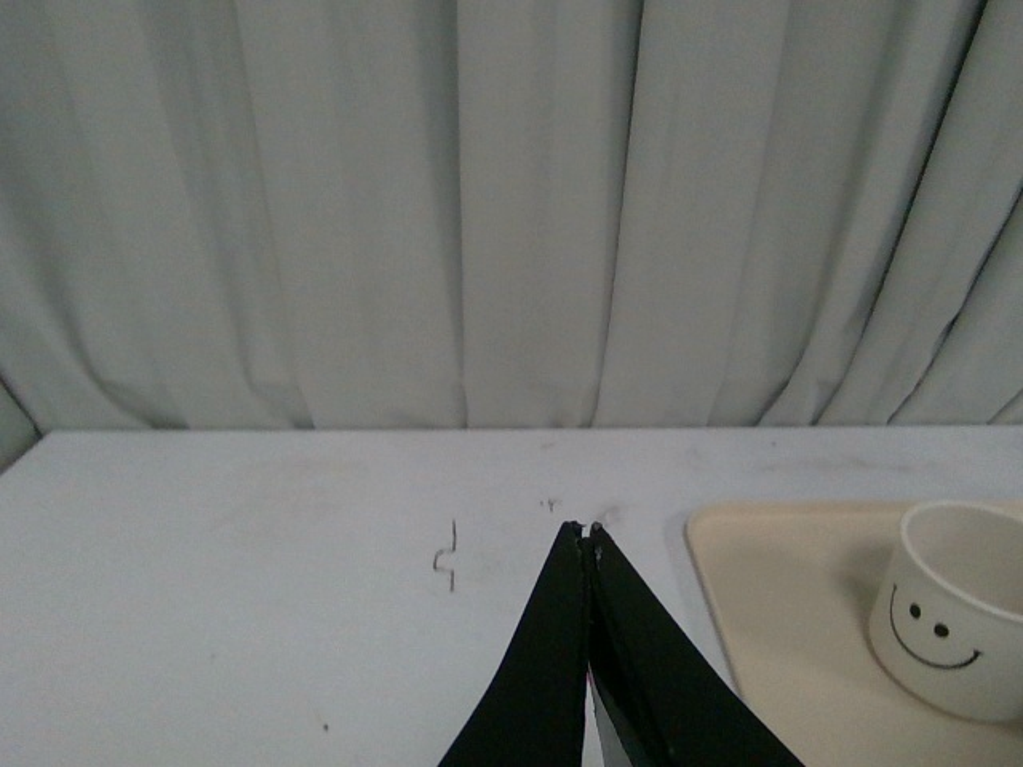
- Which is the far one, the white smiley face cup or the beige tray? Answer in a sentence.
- The beige tray, it's more distant.
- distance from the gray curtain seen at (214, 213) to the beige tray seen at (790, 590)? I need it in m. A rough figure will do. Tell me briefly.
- ~0.49 meters
